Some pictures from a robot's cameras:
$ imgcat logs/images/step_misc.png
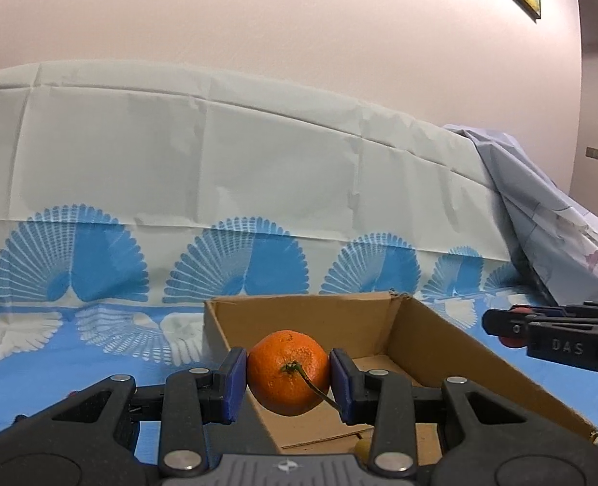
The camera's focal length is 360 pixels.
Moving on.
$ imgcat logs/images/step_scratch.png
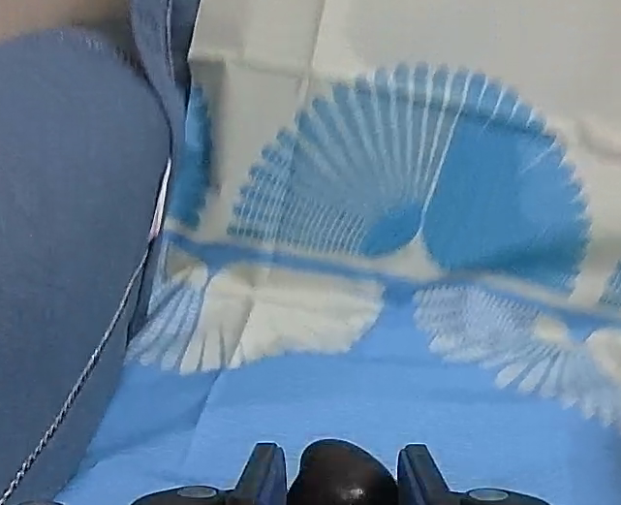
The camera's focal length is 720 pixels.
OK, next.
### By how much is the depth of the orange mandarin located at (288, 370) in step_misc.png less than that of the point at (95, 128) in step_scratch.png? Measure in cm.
28.1

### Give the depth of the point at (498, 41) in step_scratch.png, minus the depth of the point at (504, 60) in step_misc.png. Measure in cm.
-59.3

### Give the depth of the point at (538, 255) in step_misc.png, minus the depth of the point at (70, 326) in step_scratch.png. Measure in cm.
63.5

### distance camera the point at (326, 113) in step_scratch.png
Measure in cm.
52.3

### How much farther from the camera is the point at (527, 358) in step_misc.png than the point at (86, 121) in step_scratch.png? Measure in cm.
20.3

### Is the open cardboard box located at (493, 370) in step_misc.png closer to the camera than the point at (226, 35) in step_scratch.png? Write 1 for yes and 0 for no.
1

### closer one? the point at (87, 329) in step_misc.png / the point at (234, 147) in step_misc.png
point at (87, 329) in step_misc.png

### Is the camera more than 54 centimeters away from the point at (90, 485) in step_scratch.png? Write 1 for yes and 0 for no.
0

